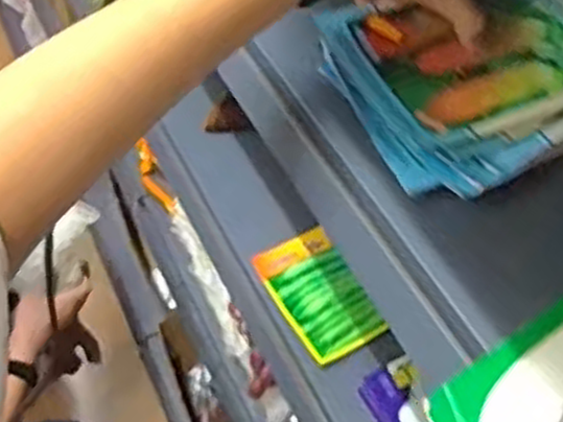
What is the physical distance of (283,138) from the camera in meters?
0.46

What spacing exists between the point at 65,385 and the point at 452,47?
130.6cm

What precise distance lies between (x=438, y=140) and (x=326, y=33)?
104 mm

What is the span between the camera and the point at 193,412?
145.3cm

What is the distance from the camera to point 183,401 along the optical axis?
152.4 cm

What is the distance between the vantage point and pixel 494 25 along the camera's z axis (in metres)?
0.44

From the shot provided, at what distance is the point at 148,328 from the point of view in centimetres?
161.7

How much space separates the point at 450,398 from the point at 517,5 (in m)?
0.25

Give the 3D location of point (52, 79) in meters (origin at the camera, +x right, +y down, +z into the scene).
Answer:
(-0.095, -0.056, 0.338)

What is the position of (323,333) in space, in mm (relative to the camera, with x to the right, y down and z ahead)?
(40, 108, 721)

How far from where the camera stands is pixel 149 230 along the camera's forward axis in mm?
1323

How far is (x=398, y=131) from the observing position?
1.331 ft

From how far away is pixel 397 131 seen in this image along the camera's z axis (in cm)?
40.6

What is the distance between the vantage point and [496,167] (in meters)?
0.39

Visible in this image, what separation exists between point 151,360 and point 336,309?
92.9cm

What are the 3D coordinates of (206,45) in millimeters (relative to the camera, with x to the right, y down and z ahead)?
(-33, -76, 355)
